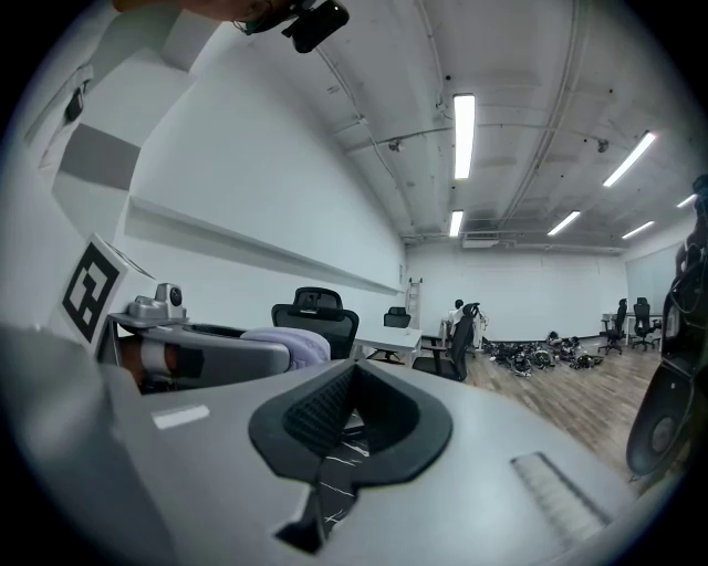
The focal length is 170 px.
What's the z-distance of the soap at (308, 345) from the camera?
A) 0.07 m B) 0.13 m C) 0.24 m
B
Tell me the distance from the viewpoint to the surface at (330, 251).
A) 7.83 m B) 1.75 m C) 3.70 m
B
In this image, which is closer: the surface at (387, 284) or the surface at (230, 213)?
A) the surface at (230, 213) B) the surface at (387, 284)
A
What depth does the camera see the surface at (294, 344) at?
A) 0.21 m B) 0.12 m
B
depth check: the surface at (479, 290) vs the surface at (364, 164), which is farther
A) the surface at (479, 290) B) the surface at (364, 164)
A
